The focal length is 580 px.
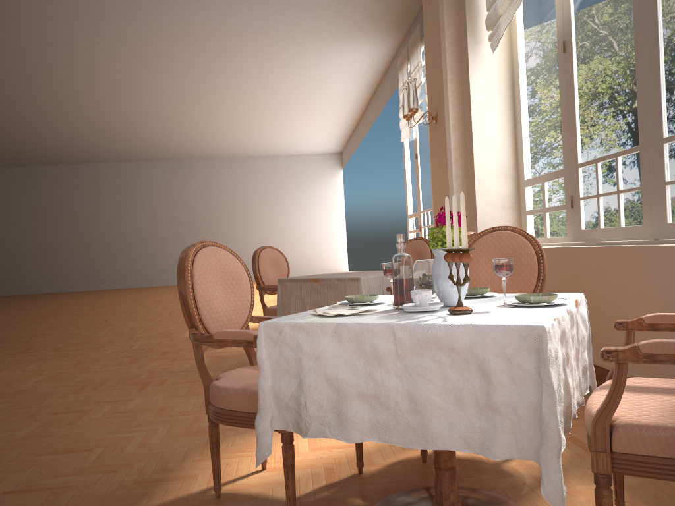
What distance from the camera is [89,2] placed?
7.04 meters

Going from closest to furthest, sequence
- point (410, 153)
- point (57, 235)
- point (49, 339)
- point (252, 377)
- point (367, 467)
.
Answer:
1. point (252, 377)
2. point (367, 467)
3. point (49, 339)
4. point (410, 153)
5. point (57, 235)

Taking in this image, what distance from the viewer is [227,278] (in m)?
2.26

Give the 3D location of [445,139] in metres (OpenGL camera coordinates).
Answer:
(0.89, 0.99, -4.80)

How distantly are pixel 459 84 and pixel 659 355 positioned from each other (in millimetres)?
3828

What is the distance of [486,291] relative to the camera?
6.46ft

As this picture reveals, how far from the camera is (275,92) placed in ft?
37.6

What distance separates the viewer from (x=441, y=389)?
1.39 meters

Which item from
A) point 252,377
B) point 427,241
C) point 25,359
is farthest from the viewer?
point 25,359

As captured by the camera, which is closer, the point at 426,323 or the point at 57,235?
the point at 426,323

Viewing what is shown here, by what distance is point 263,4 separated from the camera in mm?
7381

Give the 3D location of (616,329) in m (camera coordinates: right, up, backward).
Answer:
(0.85, -0.21, -1.77)

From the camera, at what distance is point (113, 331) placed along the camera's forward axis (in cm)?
734

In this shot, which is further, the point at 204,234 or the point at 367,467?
the point at 204,234

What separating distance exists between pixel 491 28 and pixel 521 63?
0.35 meters

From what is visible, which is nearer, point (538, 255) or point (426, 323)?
point (426, 323)

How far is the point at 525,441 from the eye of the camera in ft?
4.28

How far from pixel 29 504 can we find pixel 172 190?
1733 cm

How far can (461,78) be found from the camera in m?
4.75

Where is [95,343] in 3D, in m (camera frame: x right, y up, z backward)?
(-2.61, -0.90, -6.30)

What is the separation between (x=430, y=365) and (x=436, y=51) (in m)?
4.08

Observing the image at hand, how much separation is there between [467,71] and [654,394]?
3.56 meters

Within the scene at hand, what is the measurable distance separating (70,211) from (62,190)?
2.37ft
